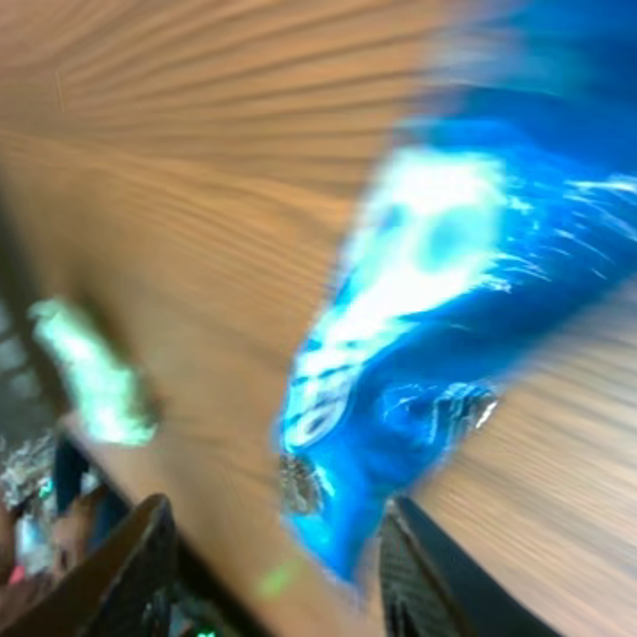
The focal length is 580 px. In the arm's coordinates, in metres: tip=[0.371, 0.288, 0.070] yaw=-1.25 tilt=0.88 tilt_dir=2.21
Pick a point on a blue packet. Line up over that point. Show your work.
Blue packet: pixel (457, 337)
Spot straight below the gripper: (494, 352)
Error right in the picture ≈ -0.007 m
Error up in the picture ≈ 0.003 m
Picture right, in the arm's axes = (cos(yaw), sin(yaw)) = (cos(-1.25), sin(-1.25)) = (0.315, -0.949)
Picture up, in the arm's axes = (-sin(yaw), cos(yaw)) = (0.949, 0.315)
Move = error right × picture right + error up × picture up = -0.007 × (0.315, -0.949) + 0.003 × (0.949, 0.315) = (0.001, 0.008) m
Target = tip + move = (0.371, 0.288) + (0.001, 0.008) = (0.372, 0.296) m
Length of the move = √(0.001² + 0.008²) = 0.008 m
Already lined up (within 0.02 m)? 0.008 < 0.02, so yes
